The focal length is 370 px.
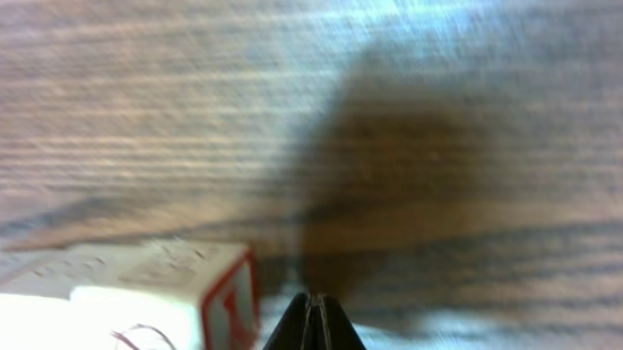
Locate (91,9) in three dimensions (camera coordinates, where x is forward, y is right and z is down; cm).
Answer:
(9.7, -5.8, -4.4)

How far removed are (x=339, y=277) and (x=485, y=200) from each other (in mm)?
41

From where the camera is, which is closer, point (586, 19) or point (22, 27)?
point (586, 19)

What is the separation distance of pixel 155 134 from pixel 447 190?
77 mm

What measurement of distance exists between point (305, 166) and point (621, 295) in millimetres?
78

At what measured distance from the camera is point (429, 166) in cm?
8.6

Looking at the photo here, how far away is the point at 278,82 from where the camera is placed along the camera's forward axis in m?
0.090

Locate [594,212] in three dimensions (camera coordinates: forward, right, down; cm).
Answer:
(8.0, 6.2, 0.8)

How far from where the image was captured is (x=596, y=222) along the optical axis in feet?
0.262

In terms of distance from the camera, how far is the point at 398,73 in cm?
8.3

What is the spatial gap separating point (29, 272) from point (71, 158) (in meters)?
0.033

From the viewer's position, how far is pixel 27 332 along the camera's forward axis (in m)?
0.083

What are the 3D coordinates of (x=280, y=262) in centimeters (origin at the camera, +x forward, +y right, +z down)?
(10.0, -0.8, 2.4)

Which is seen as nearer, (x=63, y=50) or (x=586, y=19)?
(x=586, y=19)

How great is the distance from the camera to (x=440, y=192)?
8.6 centimetres

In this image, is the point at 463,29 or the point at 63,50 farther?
the point at 63,50

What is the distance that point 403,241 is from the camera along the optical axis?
9.1 cm

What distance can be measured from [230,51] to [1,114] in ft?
0.253

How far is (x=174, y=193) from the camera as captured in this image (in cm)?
10.3

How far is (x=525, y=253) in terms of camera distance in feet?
0.278

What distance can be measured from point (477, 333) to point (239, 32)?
96 millimetres
